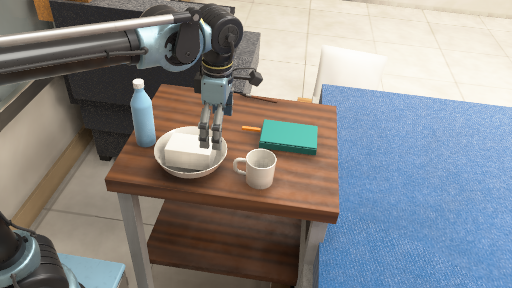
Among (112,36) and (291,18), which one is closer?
(112,36)

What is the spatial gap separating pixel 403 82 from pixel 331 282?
2459 millimetres

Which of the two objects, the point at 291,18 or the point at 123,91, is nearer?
the point at 123,91

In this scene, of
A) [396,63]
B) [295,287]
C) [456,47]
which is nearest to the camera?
[295,287]

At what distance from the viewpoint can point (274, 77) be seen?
316.9 centimetres

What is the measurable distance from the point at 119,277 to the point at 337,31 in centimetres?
331.0

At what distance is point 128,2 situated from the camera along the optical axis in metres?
1.703

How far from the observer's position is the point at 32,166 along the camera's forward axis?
1.949 metres

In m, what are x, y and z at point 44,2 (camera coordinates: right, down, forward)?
(-0.869, -0.582, 1.698)

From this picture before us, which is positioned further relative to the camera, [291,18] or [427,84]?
[291,18]

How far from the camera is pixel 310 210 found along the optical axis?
1.128m

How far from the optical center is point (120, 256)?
6.135ft

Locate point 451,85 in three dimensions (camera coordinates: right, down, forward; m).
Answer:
(1.535, -0.459, 3.244)

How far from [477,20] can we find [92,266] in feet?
14.827

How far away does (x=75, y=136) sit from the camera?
230.6cm

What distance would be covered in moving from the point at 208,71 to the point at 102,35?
227mm

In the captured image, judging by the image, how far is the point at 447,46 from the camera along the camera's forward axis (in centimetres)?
378.8

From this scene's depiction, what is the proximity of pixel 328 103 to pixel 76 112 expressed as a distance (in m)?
1.396

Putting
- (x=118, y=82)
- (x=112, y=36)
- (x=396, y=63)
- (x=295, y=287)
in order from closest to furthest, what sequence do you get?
(x=112, y=36), (x=295, y=287), (x=118, y=82), (x=396, y=63)

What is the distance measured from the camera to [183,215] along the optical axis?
1.653m

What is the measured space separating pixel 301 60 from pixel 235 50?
3.583ft

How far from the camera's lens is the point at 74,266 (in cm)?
113.7

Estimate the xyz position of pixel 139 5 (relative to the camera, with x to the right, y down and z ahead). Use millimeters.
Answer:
(-476, -566, 1687)
